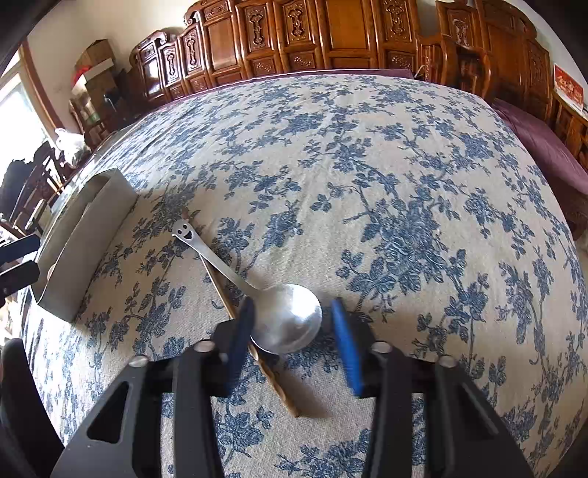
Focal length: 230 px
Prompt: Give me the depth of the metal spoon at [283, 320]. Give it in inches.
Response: 4.7

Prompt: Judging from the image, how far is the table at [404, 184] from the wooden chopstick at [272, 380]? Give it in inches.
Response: 7.0

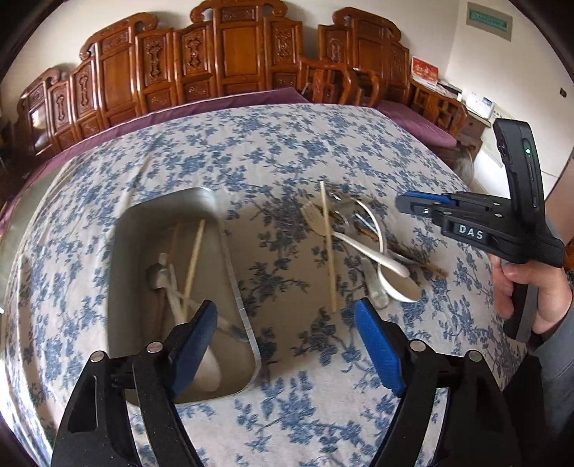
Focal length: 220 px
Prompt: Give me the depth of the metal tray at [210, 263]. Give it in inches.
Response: 9.1

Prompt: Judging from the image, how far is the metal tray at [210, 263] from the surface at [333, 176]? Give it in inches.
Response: 9.2

